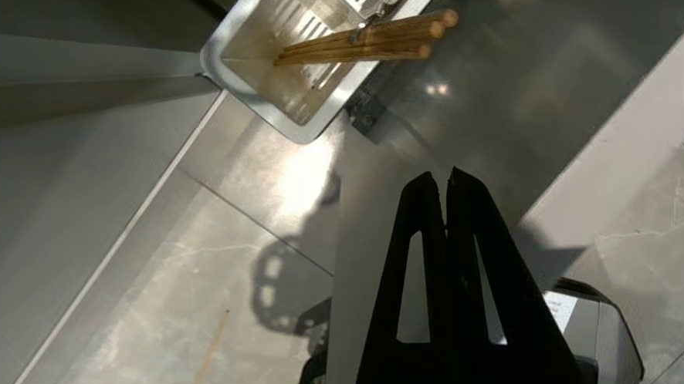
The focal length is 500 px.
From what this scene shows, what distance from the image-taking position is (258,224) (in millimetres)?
917

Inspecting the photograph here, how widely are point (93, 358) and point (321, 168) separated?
1.864ft

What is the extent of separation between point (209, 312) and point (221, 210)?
0.675ft

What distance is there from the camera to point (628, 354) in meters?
0.705

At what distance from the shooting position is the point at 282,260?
936 mm

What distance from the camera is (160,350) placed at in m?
0.984

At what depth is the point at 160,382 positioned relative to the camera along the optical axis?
3.287 ft

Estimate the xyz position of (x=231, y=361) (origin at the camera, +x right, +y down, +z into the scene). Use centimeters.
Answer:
(-21.6, 33.3, 99.2)

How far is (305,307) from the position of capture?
96.2 cm

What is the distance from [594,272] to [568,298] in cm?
30.3

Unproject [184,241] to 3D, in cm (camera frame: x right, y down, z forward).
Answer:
(-28.0, 9.1, 92.3)

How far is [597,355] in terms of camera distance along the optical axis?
2.275 feet

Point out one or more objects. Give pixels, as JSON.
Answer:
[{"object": "white cutlery tray", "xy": [251, 92]}, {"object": "wooden chopsticks", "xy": [365, 38]}]

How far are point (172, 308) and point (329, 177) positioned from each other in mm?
385

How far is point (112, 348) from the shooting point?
3.215 feet
